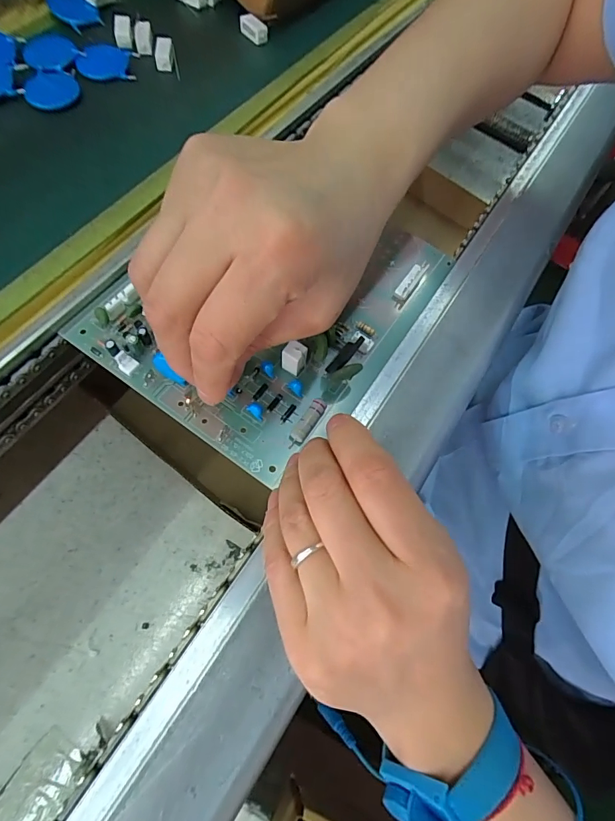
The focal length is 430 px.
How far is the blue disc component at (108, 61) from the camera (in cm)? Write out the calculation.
Opposite edges: (74, 64), (130, 61)
True size ≈ 3.7 cm
Apparent size = √((130 − 74)² + (64 − 61)²) = 56 px
Depth = focal length × true size / apparent size = 430 × 3.7 / 56 = 28.4 cm
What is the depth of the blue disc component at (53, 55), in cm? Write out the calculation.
Opposite edges: (22, 52), (78, 52)
True size ≈ 3.7 cm
Apparent size = 78 − 22 = 56 px
Depth = focal length × true size / apparent size = 430 × 3.7 / 56 = 28.4 cm
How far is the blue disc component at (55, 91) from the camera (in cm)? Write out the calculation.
Opposite edges: (23, 91), (80, 91)
True size ≈ 3.7 cm
Apparent size = 80 − 23 = 57 px
Depth = focal length × true size / apparent size = 430 × 3.7 / 57 = 27.9 cm
